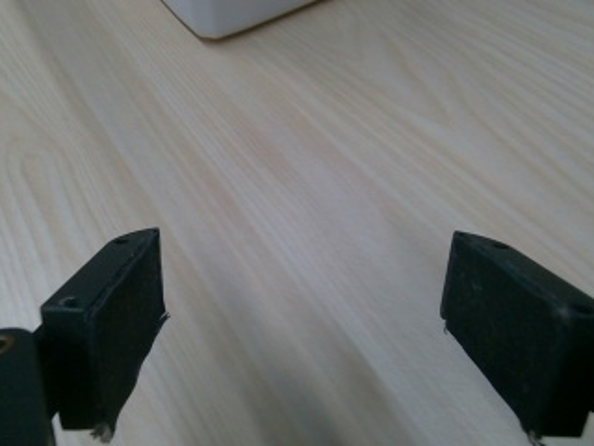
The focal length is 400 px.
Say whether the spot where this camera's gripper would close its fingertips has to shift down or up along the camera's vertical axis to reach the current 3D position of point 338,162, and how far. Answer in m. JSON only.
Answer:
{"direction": "up", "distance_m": 0.033}

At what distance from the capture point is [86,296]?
0.210 feet

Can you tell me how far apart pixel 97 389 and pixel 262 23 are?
8.20 inches

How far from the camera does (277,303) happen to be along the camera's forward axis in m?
0.14

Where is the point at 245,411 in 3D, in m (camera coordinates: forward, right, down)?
(0.127, -0.016, 0.060)

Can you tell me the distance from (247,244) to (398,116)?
0.10 m

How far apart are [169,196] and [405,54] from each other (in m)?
0.14

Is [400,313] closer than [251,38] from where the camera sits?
Yes

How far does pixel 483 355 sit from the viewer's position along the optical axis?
8.6 cm

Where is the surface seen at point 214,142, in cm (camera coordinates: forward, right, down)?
(17.9, -3.7, -3.6)

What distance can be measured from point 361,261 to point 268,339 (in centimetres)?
4.5

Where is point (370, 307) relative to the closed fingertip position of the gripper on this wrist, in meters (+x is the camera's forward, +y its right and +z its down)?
(0.033, 0.026, 0.024)

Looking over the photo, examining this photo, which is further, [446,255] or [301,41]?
[301,41]

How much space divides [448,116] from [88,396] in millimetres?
184

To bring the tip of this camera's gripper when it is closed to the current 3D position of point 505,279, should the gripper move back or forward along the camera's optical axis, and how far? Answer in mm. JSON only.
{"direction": "back", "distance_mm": 33}

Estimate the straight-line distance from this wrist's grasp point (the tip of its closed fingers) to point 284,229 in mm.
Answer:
47

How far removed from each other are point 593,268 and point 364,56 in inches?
5.41

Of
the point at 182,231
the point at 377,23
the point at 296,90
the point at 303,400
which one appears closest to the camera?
the point at 303,400

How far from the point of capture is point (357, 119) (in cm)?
18.9

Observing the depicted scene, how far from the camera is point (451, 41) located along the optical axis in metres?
0.22

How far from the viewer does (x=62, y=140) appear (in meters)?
0.18

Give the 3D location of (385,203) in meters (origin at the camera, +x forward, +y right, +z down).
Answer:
(0.168, 0.035, -0.008)

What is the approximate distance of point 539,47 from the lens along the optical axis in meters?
0.22

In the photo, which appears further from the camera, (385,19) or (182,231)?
(385,19)

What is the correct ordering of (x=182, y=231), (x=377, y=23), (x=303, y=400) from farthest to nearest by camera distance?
(x=377, y=23), (x=182, y=231), (x=303, y=400)

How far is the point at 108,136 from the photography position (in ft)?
0.58

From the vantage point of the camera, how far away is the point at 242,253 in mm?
153
